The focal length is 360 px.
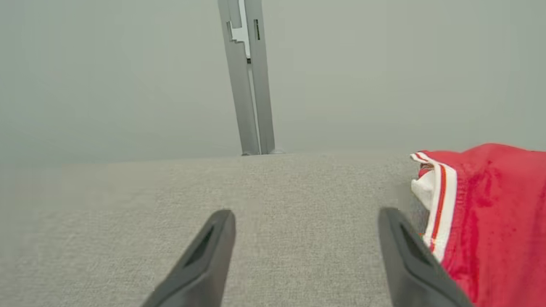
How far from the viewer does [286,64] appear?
72.6 centimetres

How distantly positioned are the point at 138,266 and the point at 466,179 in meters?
0.262

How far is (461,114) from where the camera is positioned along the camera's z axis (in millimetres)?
729

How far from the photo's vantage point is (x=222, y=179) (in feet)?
1.347

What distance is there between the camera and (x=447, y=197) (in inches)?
9.85

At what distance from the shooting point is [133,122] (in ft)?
2.627

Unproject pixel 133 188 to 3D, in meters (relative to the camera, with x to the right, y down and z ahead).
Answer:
(-0.157, 0.041, 0.412)

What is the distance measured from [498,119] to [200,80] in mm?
616

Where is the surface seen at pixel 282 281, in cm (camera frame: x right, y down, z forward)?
(0.7, 9.5, 25.6)

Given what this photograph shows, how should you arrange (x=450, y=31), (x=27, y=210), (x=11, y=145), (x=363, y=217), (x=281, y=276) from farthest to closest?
(x=11, y=145)
(x=450, y=31)
(x=27, y=210)
(x=363, y=217)
(x=281, y=276)

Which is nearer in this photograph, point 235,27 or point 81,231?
point 81,231

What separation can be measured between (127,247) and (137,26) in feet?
1.771

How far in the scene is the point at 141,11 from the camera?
2.333 ft

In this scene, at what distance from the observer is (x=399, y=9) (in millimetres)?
667

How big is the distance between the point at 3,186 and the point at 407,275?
52.6 centimetres

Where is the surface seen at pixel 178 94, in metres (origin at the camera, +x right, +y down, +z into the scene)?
(-0.194, -0.119, 0.767)

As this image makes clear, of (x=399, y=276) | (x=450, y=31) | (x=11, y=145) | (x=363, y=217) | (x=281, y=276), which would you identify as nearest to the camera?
(x=399, y=276)

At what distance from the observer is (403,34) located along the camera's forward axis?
682 mm

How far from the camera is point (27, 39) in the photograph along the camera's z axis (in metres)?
0.750

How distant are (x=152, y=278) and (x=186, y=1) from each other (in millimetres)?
569

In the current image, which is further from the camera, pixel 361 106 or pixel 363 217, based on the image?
pixel 361 106

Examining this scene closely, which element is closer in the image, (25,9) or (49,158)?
(25,9)

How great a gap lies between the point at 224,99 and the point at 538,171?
1.962ft
